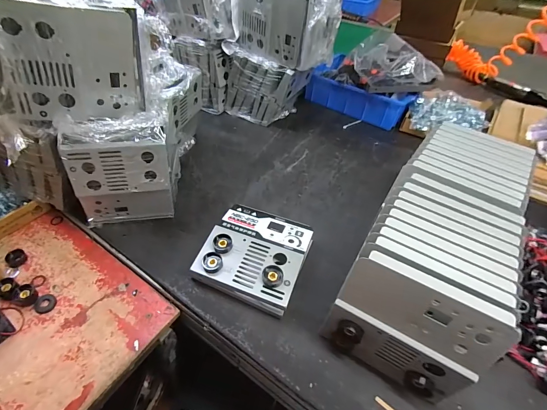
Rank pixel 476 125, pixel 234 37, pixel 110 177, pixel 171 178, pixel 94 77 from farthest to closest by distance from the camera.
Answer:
pixel 476 125 → pixel 234 37 → pixel 171 178 → pixel 110 177 → pixel 94 77

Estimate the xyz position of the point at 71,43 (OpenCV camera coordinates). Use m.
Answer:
(-0.275, -0.220, 0.387)

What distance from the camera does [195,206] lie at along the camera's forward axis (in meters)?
0.60

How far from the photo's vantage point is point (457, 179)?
470 millimetres

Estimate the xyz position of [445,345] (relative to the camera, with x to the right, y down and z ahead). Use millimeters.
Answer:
(182, 151, 354)

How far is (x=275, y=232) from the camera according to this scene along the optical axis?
1.728 ft

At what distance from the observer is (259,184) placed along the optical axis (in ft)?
2.20

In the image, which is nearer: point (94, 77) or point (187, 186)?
point (94, 77)

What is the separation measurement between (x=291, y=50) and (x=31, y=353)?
2.469ft

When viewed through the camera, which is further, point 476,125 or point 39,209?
point 476,125

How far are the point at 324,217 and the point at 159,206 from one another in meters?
0.32

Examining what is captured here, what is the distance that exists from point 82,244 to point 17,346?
0.18m

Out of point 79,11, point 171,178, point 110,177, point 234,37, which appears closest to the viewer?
point 79,11

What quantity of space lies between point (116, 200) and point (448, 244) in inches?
19.85

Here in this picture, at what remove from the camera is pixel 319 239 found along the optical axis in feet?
1.86

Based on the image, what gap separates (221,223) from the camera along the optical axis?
1.731ft

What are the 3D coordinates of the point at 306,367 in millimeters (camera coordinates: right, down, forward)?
(42, 218, 420)

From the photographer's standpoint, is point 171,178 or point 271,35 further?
point 271,35

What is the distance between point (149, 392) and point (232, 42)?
34.16 inches

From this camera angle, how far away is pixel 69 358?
406 mm

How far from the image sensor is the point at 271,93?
79.4cm

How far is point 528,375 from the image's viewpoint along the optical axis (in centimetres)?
44.7

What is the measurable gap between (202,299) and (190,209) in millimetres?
198
